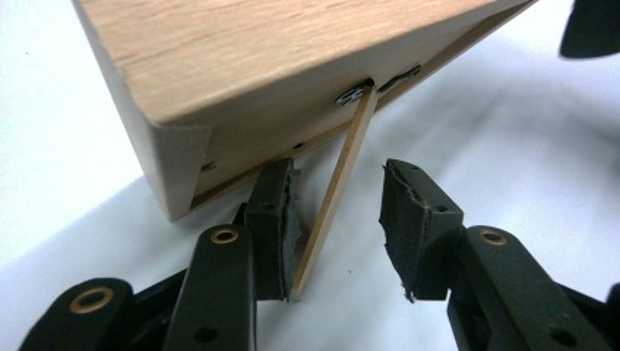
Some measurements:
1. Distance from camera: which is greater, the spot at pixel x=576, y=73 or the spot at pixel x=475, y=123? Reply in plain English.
My answer is the spot at pixel x=576, y=73.
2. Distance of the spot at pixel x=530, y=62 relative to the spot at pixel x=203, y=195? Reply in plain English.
Close to 28.4 centimetres.
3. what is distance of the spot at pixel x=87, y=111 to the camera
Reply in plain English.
The camera is 17.0 centimetres from the spot at pixel x=87, y=111.
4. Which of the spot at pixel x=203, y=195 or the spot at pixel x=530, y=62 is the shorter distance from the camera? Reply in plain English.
The spot at pixel x=203, y=195 is in front.
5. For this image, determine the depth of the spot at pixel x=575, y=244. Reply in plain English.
Approximately 17.2 centimetres.
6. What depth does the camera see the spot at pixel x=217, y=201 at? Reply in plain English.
Depth: 15.2 centimetres.
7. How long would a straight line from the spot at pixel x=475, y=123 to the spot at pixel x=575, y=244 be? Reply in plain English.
Around 9.0 centimetres.
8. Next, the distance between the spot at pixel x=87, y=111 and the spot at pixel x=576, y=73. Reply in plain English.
roughly 36.3 centimetres
